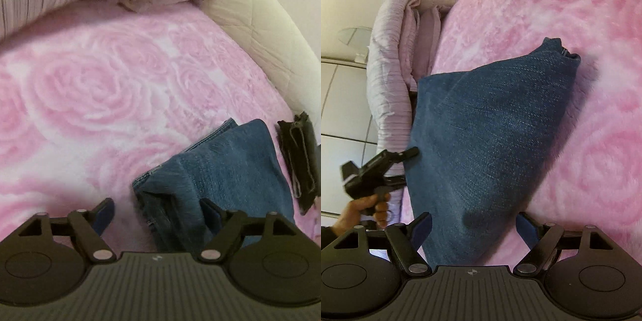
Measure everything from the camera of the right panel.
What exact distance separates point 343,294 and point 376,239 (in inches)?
1.71

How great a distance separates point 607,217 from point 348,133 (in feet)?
7.06

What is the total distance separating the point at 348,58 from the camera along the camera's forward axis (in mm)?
1379

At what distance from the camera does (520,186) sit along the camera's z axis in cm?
15.0

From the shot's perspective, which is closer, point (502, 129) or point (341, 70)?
point (502, 129)

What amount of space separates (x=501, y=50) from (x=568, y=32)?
11.4 cm

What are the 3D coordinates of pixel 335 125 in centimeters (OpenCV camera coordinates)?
(-156.4, -40.6, 149.2)

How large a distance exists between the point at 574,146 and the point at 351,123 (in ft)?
6.90

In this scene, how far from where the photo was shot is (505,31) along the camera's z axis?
0.22 meters

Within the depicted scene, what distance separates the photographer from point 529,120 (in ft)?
0.41

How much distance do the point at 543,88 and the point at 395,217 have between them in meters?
0.70

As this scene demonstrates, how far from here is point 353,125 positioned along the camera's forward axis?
160.0cm

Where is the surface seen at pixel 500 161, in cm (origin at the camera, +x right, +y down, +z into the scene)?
(1.6, 0.1, 15.4)

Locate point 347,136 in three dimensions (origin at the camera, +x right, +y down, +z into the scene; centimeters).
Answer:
(-143.8, -28.0, 158.7)

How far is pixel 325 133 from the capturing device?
4.737ft

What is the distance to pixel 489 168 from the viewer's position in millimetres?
161

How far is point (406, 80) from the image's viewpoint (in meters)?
0.60

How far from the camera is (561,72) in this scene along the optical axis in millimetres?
106

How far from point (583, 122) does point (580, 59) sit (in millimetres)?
50

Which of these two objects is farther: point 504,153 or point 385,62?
point 385,62

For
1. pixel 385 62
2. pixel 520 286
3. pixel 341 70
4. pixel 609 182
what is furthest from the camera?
pixel 341 70

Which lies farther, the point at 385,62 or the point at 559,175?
the point at 385,62

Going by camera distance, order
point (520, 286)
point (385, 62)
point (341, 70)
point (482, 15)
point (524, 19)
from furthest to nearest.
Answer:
1. point (341, 70)
2. point (385, 62)
3. point (482, 15)
4. point (524, 19)
5. point (520, 286)
